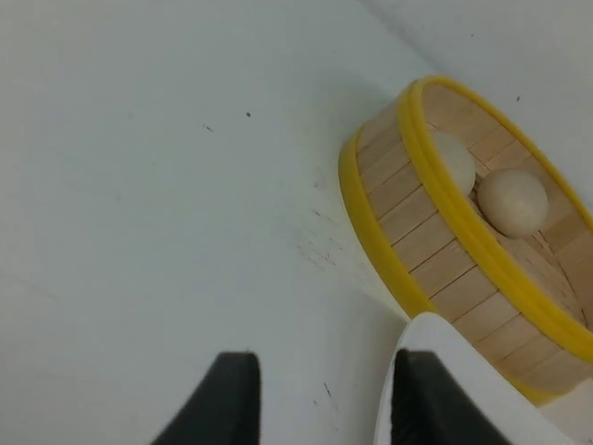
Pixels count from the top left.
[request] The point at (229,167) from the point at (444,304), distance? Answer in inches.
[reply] approx. 6 in
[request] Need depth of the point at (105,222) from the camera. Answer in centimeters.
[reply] approx. 31 cm
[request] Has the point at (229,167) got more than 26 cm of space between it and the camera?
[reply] yes
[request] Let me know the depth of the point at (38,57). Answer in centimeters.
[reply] approx. 35 cm
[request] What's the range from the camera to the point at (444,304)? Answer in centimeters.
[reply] approx. 45 cm
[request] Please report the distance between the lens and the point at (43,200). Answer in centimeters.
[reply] approx. 30 cm
